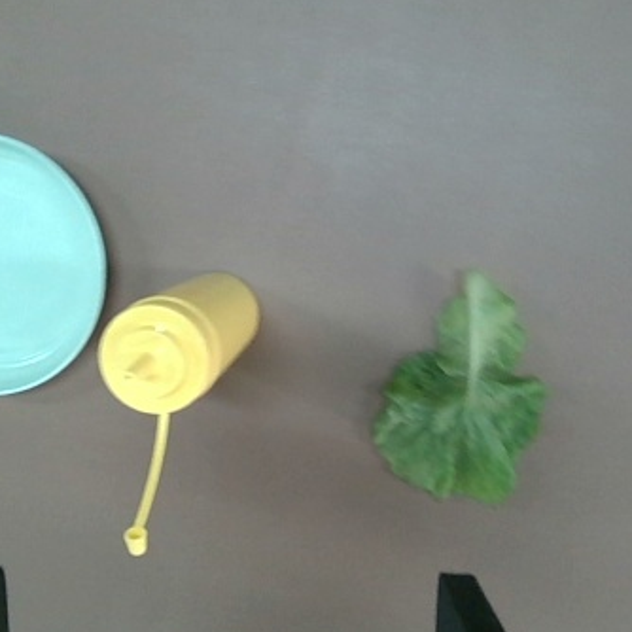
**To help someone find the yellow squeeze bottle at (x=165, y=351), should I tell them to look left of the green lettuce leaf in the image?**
yes

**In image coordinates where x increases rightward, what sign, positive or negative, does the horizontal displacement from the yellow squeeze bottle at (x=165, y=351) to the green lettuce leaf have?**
positive

